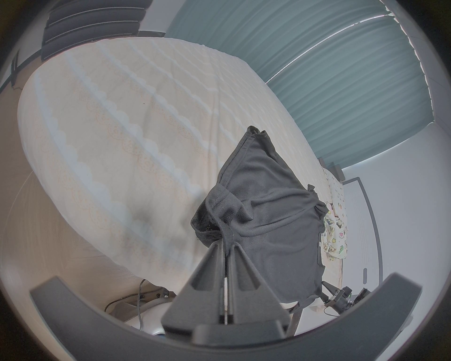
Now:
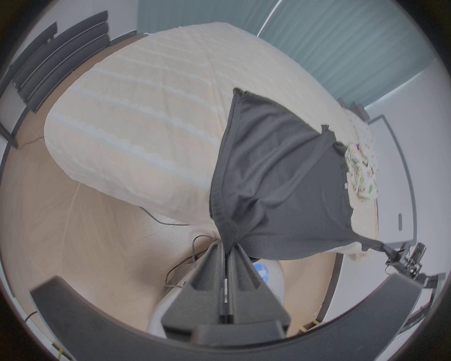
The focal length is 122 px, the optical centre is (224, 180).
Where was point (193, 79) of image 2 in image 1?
[194, 99]
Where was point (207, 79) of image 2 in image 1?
[208, 105]
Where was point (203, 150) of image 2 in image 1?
[174, 200]
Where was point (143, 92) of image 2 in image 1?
[128, 91]
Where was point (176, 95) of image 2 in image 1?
[164, 111]
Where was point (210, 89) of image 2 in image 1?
[208, 119]
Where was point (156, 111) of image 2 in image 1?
[129, 123]
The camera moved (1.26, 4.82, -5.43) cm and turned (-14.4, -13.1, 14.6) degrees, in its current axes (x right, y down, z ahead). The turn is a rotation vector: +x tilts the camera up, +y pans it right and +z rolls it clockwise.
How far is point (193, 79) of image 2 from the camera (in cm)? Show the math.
In image 1: (194, 99)
Lens distortion: too large to triangulate
Depth by eye ≈ 23.5 cm
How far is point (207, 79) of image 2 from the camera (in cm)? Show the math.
In image 1: (208, 105)
Lens distortion: too large to triangulate
Depth by eye ≈ 24.8 cm
